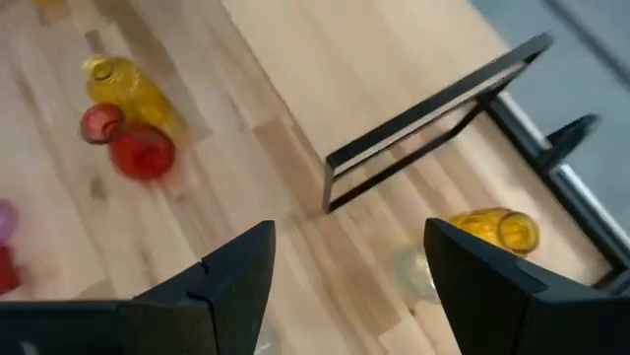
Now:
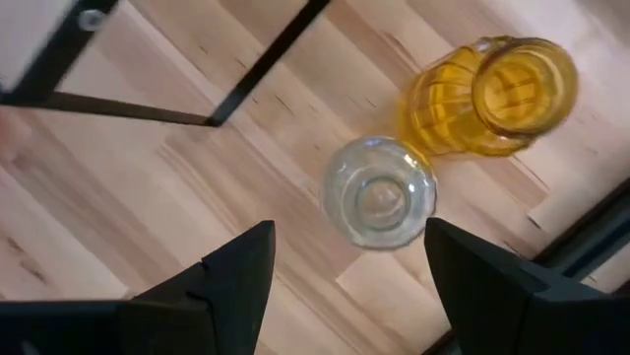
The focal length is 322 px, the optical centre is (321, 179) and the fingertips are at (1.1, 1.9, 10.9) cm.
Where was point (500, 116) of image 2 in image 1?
[510, 243]
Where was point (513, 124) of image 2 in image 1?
[515, 247]
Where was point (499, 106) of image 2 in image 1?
[509, 239]
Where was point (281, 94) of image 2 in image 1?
[370, 205]
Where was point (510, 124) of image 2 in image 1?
[514, 247]
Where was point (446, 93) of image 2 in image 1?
[481, 228]
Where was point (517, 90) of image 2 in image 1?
[516, 234]
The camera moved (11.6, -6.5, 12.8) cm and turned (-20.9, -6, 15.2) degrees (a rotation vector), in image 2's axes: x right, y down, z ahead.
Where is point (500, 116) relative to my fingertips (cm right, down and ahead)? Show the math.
Same point in image 1: (510, 243)
Lens distortion: too large to triangulate
Depth by eye ≈ 11.8 cm
Right of the camera = (x - centre x) * depth / focal length = (500 - 321) * 11.8 / 322 = 6.6 cm
Down from the camera = (y - centre y) * depth / focal length = (116 - 179) * 11.8 / 322 = -2.3 cm
Offset = (right, down, depth) - fingertips = (6.6, -2.3, 11.8) - (1.1, 1.9, 10.9) = (5.5, -4.2, 0.9) cm
Between the fingers? no
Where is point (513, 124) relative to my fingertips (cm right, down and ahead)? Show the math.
Same point in image 1: (515, 247)
Lens distortion: small
With the camera's turn undone = (515, 247) rotated by (20.9, 6, -15.2) degrees = (565, 67)
Parallax in y = 67 - 124 = -57 px
Pixels from centre = 67 - 179 = -112 px
Depth = (focal length * move down - pixels from centre * move ahead) / parallax = (322 * (-6.5) - (-112) * 12.8) / (-57) = (-2093 - (-1433.6)) / (-57) = -659.4 / (-57) = 11.6 cm
Right of the camera = (x - centre x) * depth / focal length = (513 - 321) * 11.6 / 322 = 6.9 cm
Down from the camera = (y - centre y) * depth / focal length = (124 - 179) * 11.6 / 322 = -2.0 cm
Offset = (right, down, depth) - fingertips = (6.9, -2.0, 11.6) - (1.1, 1.9, 10.9) = (5.8, -3.9, 0.7) cm
Between the fingers? no
